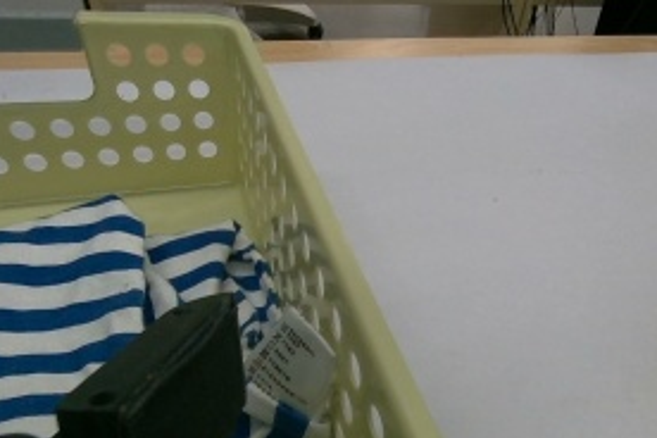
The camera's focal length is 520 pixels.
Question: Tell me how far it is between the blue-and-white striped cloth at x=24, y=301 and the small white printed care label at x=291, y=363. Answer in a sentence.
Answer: As the crow flies, the blue-and-white striped cloth at x=24, y=301 to the small white printed care label at x=291, y=363 is 108 mm.

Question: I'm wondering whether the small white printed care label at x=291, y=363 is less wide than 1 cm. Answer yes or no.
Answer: No

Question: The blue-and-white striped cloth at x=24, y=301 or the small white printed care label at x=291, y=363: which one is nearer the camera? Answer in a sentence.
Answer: Between the blue-and-white striped cloth at x=24, y=301 and the small white printed care label at x=291, y=363, the one that comes first in depth is the small white printed care label.

